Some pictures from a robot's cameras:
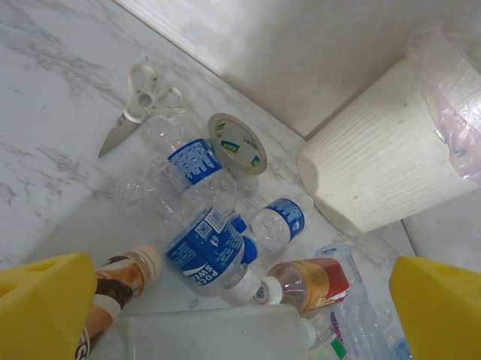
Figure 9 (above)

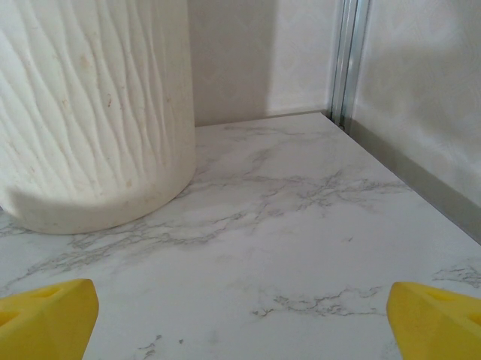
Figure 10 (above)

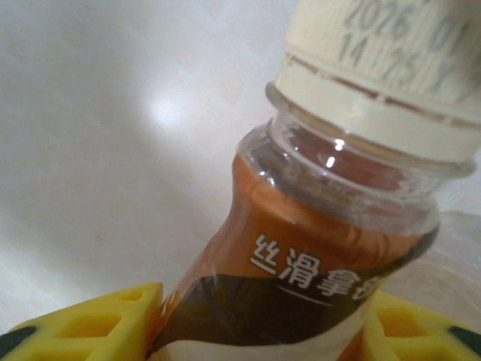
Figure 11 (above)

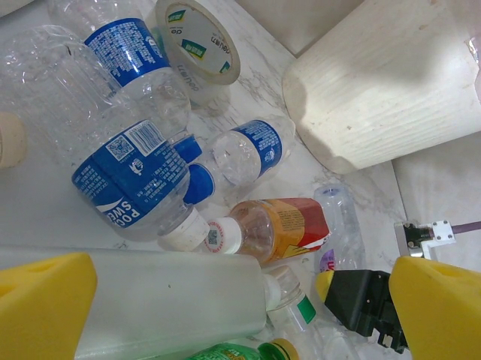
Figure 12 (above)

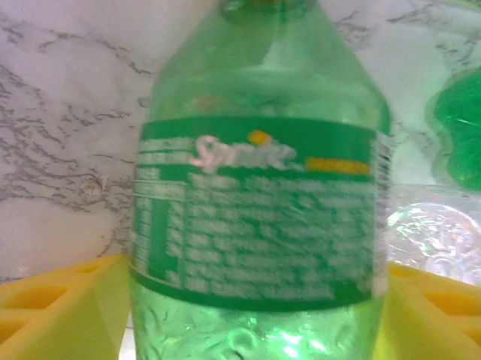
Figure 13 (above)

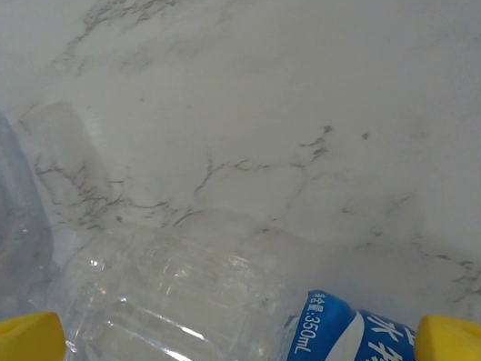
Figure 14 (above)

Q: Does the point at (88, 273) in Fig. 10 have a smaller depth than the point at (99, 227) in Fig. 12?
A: No
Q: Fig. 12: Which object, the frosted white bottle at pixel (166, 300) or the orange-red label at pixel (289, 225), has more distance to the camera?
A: The orange-red label
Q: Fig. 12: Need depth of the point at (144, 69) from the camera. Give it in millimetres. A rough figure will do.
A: 212 millimetres
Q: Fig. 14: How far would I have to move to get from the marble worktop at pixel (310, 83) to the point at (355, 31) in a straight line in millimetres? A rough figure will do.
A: 29 millimetres
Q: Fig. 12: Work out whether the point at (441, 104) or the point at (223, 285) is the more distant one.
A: The point at (441, 104)
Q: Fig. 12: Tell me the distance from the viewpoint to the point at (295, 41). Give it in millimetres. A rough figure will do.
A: 545 millimetres
